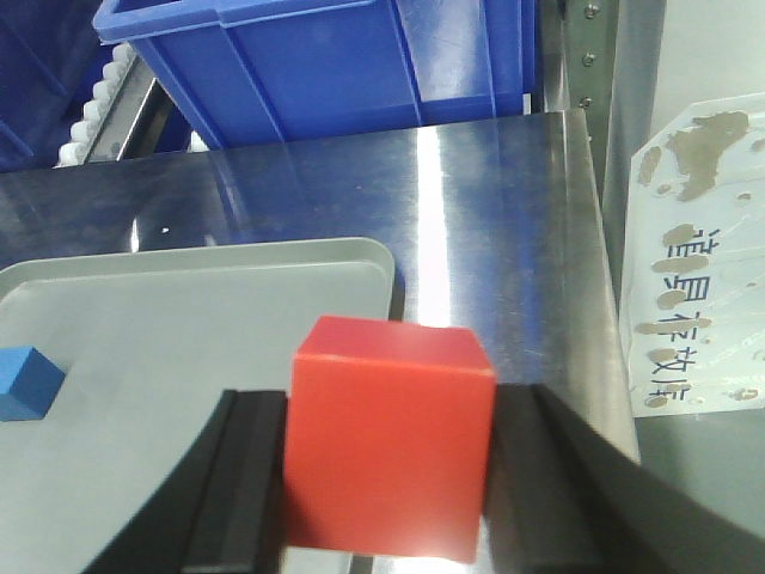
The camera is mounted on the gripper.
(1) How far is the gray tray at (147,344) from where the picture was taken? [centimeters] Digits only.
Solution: 41.2
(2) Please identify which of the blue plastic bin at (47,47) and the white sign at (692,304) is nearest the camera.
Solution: blue plastic bin
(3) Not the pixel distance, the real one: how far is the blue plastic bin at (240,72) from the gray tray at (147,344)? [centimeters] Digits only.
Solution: 24.5
